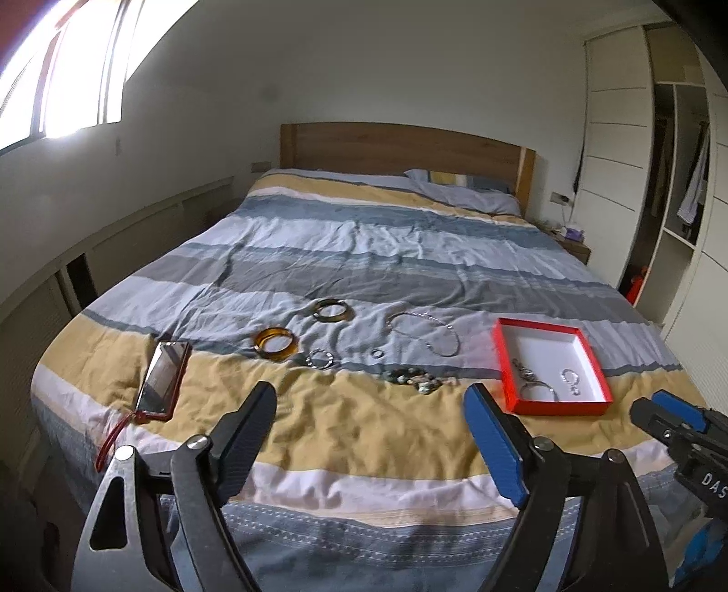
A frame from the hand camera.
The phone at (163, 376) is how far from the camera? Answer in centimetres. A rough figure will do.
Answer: Approximately 37 cm.
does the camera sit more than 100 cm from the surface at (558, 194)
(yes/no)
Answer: Yes.
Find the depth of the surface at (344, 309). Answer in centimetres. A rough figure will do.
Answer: Approximately 56 cm.
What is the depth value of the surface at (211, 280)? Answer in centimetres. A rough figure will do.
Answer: Approximately 60 cm.
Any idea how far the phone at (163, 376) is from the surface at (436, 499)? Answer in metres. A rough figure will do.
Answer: Approximately 0.44 m.
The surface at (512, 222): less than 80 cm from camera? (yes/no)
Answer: No.
